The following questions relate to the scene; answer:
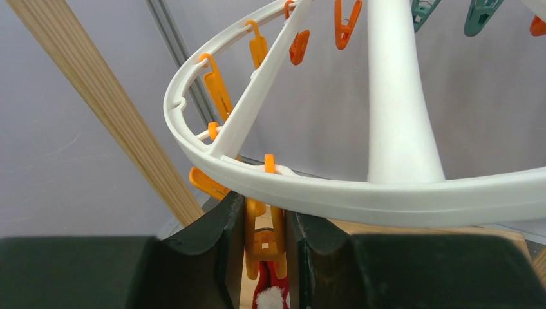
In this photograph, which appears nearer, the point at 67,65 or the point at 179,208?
the point at 67,65

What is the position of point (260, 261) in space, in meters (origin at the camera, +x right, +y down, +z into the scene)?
(-0.004, 0.049, 0.133)

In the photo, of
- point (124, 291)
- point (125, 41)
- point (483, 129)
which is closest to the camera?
point (124, 291)

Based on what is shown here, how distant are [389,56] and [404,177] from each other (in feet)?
0.21

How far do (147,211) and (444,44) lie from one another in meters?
0.70

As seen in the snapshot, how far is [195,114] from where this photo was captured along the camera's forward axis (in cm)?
76.1

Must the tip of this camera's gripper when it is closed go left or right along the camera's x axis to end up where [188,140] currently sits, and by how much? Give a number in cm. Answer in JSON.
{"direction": "left", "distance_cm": 3.8}

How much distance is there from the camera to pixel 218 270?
0.230 ft

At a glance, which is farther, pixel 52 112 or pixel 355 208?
pixel 52 112

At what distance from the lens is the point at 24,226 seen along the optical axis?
49.1 centimetres

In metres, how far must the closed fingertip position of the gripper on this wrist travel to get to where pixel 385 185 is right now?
0.07

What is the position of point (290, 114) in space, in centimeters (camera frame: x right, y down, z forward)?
(4.8, -9.9, 63.2)

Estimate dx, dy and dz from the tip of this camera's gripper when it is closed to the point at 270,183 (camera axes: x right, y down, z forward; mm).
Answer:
(3, -8, -42)

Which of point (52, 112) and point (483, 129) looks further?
point (52, 112)

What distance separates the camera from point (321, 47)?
48.6 centimetres

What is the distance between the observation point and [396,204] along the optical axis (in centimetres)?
8.6

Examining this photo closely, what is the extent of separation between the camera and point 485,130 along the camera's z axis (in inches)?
16.97

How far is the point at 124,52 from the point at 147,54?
0.05 meters

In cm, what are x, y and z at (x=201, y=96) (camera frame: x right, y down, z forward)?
(-18.1, -16.2, 73.8)

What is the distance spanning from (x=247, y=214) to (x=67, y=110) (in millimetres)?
543

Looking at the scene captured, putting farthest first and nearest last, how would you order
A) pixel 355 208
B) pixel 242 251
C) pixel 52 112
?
pixel 52 112
pixel 242 251
pixel 355 208

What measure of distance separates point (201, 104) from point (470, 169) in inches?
24.48

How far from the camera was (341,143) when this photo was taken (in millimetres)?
612

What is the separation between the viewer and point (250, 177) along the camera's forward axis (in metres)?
0.11

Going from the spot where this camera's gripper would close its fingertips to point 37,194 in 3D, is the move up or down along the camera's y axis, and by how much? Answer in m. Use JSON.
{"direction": "down", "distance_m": 0.048}

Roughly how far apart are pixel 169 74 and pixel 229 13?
0.724ft

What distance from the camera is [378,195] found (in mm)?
88
